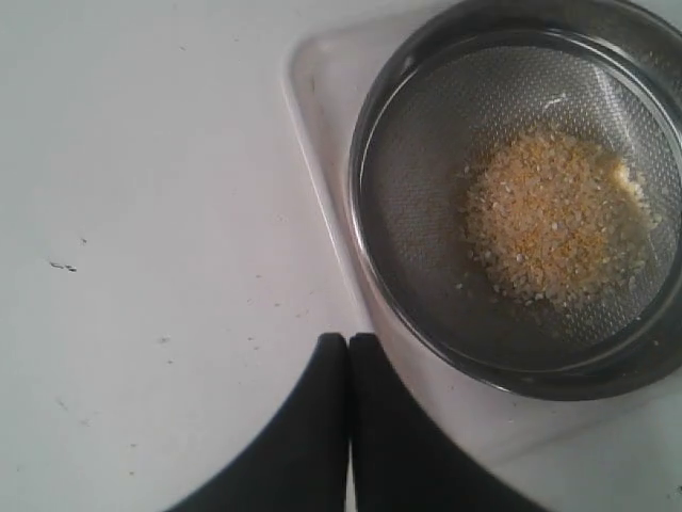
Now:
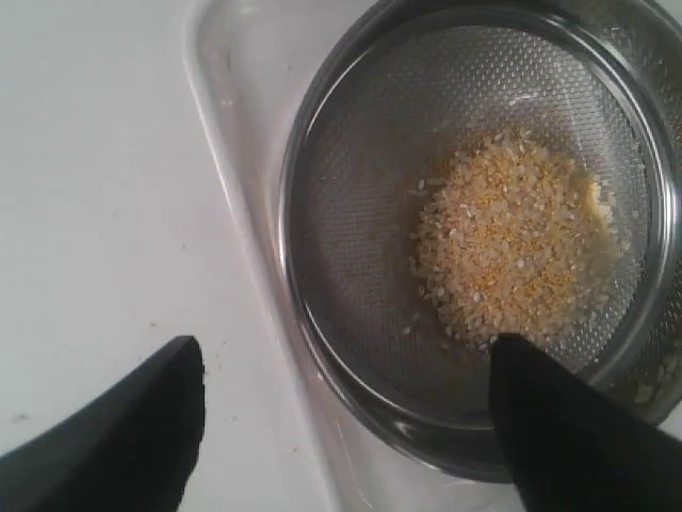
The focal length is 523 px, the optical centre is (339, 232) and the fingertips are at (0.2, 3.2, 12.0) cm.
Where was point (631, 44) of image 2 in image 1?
[639, 47]
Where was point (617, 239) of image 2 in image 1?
[650, 212]
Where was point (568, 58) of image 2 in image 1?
[589, 65]
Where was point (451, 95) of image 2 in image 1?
[488, 100]
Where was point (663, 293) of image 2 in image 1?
out of view
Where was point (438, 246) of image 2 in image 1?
[483, 217]
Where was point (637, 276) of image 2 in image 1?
[673, 247]
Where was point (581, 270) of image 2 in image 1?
[611, 233]
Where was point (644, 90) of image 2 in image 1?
[660, 86]
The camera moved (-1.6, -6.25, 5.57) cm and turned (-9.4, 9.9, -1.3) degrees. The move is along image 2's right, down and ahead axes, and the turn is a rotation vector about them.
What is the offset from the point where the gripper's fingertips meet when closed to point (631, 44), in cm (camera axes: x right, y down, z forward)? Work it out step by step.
Same point in image 1: (639, 47)
Lens distortion: small
With the camera's turn undone = (639, 47) rotated by (9.4, -9.9, 1.3) degrees = (550, -30)
Disparity in x = 550 - 631 = -81 px
Pixels from centre = 550 - 339 = 211 px
Depth = (focal length * move right - pixels from centre * move ahead) / disparity = (523 * (-1.6) - 211 * 5.57) / (-81) = (-836.8 - 1175.27) / (-81) = -2012.07 / (-81) = 24.8 cm
Right of the camera ~ 13.6 cm
Down from the camera ~ -8.8 cm
From the fingertips = (right, down, depth) - fingertips = (13.6, -8.8, 24.8) - (0.2, 3.2, 12.0) = (13.4, -12.0, 12.8) cm
Between the fingers? no
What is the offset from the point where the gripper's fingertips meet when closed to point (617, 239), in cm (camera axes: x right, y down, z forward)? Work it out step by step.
Same point in image 1: (650, 212)
Lens distortion: small
With the camera's turn undone = (650, 212) rotated by (9.4, -9.9, 1.3) degrees = (543, 135)
Disparity in y = 135 - 239 = -104 px
Pixels from centre = 135 - 232 = -97 px
Depth = (focal length * move down - pixels from centre * move ahead) / disparity = (523 * (-6.25) - (-97) * 5.57) / (-104) = (-3268.75 - (-540.29)) / (-104) = -2728.46 / (-104) = 26.2 cm
Right of the camera = (x - centre x) * depth / focal length = (617 - 339) * 26.2 / 523 = 13.9 cm
Down from the camera = (y - centre y) * depth / focal length = (239 - 232) * 26.2 / 523 = 0.4 cm
From the fingertips = (right, down, depth) - fingertips = (13.9, 0.4, 26.2) - (0.2, 3.2, 12.0) = (13.7, -2.8, 14.2) cm
Between the fingers? no
